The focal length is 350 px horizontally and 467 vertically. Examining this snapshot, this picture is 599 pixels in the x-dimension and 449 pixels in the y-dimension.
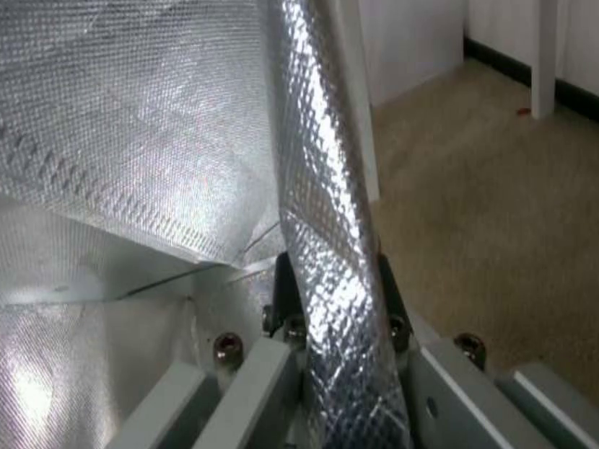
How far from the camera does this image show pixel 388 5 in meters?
1.260

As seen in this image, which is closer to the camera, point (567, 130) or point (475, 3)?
point (567, 130)

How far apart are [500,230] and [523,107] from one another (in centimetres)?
43.5

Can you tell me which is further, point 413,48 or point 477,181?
point 413,48

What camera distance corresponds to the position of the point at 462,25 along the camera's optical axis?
52.85 inches

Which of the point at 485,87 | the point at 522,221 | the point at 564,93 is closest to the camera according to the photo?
the point at 522,221

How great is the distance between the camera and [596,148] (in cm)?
85.9

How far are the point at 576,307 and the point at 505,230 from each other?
198 millimetres

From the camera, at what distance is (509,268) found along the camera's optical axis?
0.731 metres

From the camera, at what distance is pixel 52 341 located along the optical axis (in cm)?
21.9

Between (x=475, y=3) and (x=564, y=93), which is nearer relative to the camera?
(x=564, y=93)

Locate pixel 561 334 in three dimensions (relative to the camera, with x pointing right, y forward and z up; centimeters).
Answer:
(46.0, 60.9, -14.4)

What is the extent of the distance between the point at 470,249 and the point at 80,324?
78.3 cm

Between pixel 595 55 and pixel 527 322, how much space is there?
60.2 cm

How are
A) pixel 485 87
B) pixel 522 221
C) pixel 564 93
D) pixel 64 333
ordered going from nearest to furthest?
pixel 64 333
pixel 522 221
pixel 564 93
pixel 485 87

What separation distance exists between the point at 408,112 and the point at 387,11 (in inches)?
11.09

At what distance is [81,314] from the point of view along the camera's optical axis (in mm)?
235

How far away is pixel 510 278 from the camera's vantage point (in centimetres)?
71.5

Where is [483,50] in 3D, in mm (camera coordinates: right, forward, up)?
(683, 1297, 483)

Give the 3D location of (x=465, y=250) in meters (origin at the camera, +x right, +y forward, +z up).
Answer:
(0.380, 0.803, -0.045)

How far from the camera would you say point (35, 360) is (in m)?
0.209

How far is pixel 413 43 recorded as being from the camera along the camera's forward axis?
4.379ft

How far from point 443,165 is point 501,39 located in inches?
18.29
